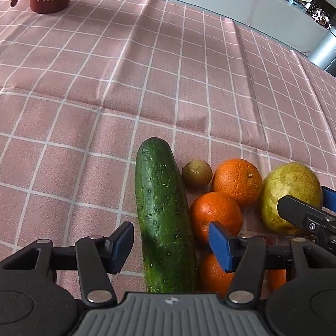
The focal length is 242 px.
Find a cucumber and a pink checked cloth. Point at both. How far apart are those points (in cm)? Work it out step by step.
Cucumber: at (163, 212), depth ≈ 16.3 cm
Pink checked cloth: at (72, 90), depth ≈ 22.7 cm
Offset across the image ≈ 14.8 cm
Depth offset = 22.7 − 16.3 = 6.4 cm
Straight-line distance = √(offset across the image² + depth offset²) = √(14.8² + 6.4²) = 16.1 cm
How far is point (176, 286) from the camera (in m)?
0.141
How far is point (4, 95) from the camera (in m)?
0.199
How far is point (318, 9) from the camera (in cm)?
129.0
